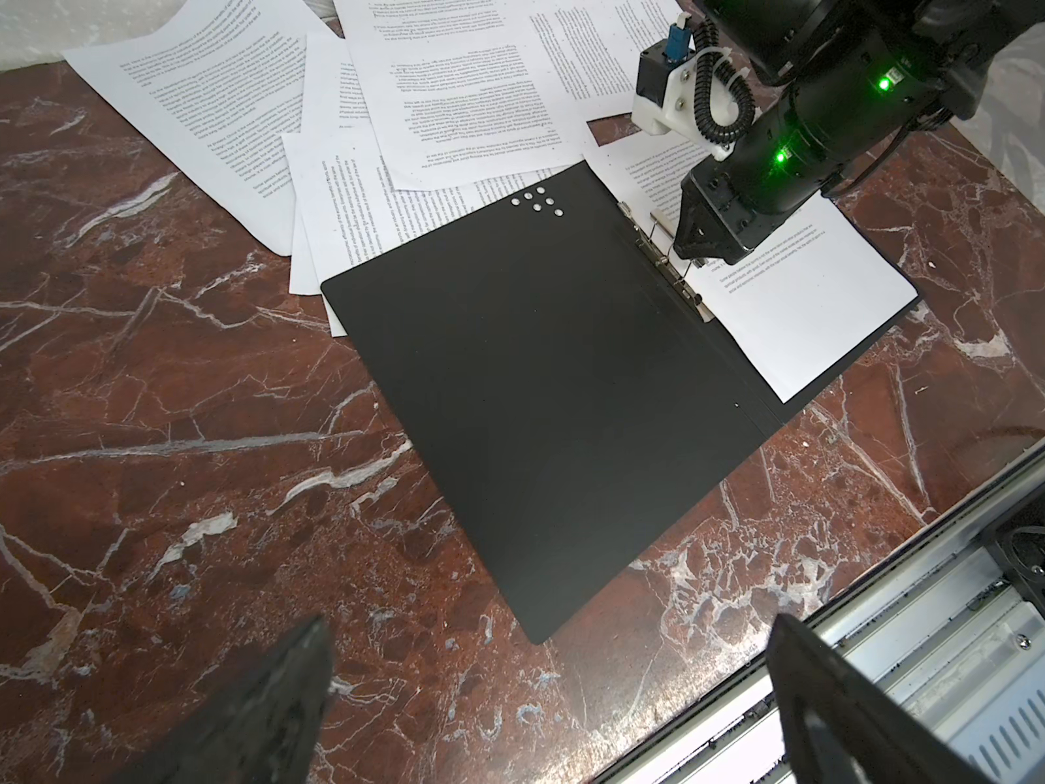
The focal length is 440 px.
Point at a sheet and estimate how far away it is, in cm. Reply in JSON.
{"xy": [469, 104], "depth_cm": 45.9}
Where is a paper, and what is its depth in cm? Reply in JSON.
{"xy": [204, 83], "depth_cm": 42.7}
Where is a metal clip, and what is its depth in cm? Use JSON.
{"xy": [657, 257], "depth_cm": 41.0}
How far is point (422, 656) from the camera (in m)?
0.28
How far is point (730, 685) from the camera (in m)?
0.30
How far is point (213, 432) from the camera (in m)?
0.31
